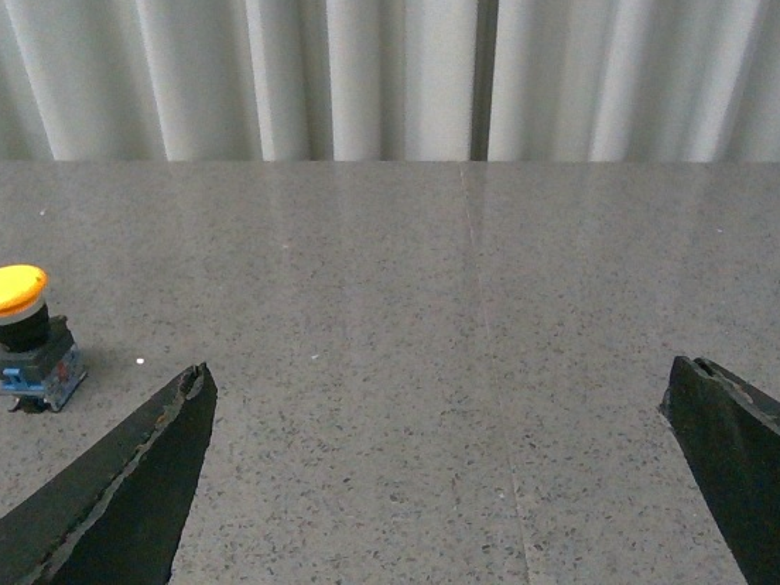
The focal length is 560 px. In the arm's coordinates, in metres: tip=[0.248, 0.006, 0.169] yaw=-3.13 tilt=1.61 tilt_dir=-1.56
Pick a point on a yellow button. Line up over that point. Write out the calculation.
Yellow button: at (3, 291)
Where the gripper would land: below the image
Offset right in the image ≈ -0.200 m
Offset up in the image ≈ 0.160 m
Image right, in the arm's axes = (cos(yaw), sin(yaw)) = (cos(-3.13), sin(-3.13)) = (-1.000, -0.012)
Image up, in the arm's axes = (-sin(yaw), cos(yaw)) = (0.012, -1.000)
Move = offset right * image right + offset up * image up = -0.200 * (-1.000, -0.012) + 0.160 * (0.012, -1.000) = (0.202, -0.158) m
New position = tip + move = (0.248, 0.006) + (0.202, -0.158) = (0.450, -0.152) m
Length of the move = sqrt(0.202^2 + (-0.158)^2) = 0.256 m
Lined up before moving (within 0.02 m)? 0.256 >= 0.02, so no
